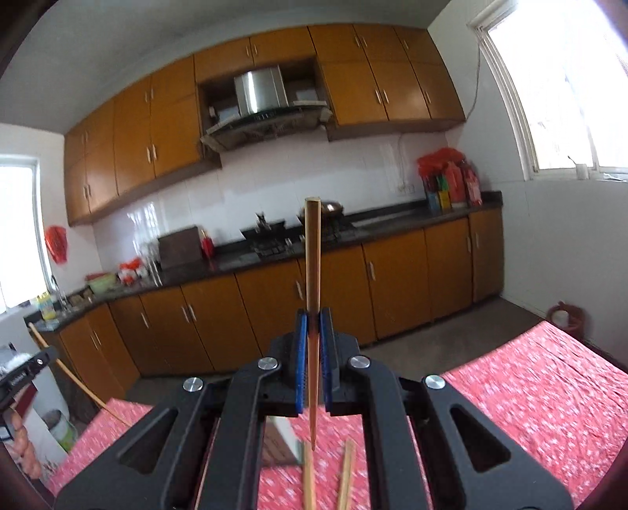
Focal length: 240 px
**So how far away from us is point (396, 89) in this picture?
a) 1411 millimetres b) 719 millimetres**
a)

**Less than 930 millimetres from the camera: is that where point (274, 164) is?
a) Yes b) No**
b)

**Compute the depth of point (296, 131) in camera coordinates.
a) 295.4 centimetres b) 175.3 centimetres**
b)

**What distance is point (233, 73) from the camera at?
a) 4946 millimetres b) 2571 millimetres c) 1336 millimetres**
c)

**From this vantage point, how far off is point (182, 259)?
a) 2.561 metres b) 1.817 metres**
b)

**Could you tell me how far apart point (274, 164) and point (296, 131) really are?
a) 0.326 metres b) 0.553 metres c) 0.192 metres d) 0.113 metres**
a)

